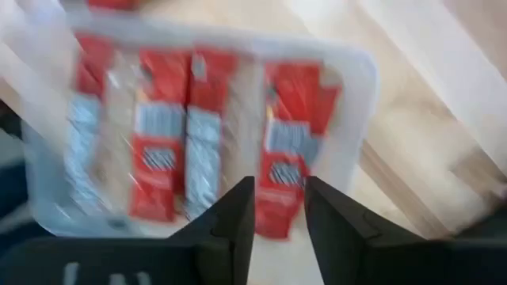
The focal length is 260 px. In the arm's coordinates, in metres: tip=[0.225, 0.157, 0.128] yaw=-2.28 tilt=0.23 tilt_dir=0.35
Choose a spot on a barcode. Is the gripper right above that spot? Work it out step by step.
Barcode: at (159, 115)
Spot straight below the gripper: (293, 136)
Offset right in the image: about -0.111 m
Offset up in the image: about 0.014 m
Image right, in the arm's axes = (cos(yaw), sin(yaw)) = (cos(-2.28), sin(-2.28)) = (-0.651, -0.759)
Image up, in the arm's axes = (-sin(yaw), cos(yaw)) = (0.759, -0.651)
Move = offset right * image right + offset up * image up = -0.111 * (-0.651, -0.759) + 0.014 * (0.759, -0.651) = (0.083, 0.075) m
Target = tip + move = (0.225, 0.157) + (0.083, 0.075) = (0.308, 0.232) m
Distance to move = sqrt(0.083^2 + 0.075^2) = 0.112 m
Lined up (within 0.02 m)? 0.112 >= 0.02, so no
